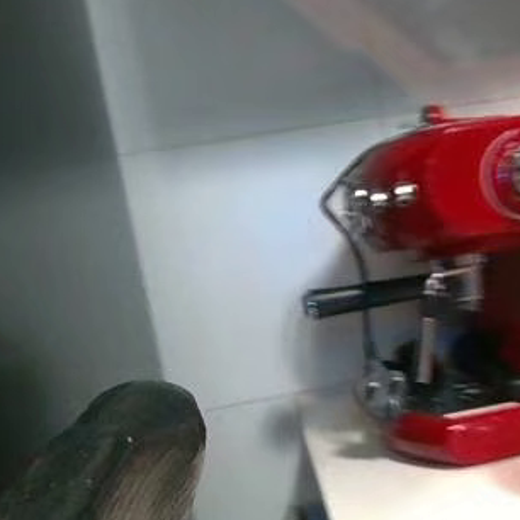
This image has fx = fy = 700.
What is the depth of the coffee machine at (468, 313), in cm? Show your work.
Physical size: about 26.9 cm
Edge pixels: (456, 462), (484, 118)
Size in pixels = sqrt((484 - 456)^2 + (462 - 118)^2) = 345 px
Depth = focal length * physical size / size in pixels = 700 * 26.9 / 345 = 54.6 cm
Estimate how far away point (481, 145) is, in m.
0.53
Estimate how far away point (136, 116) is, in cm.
69.2
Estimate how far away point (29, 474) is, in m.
0.07
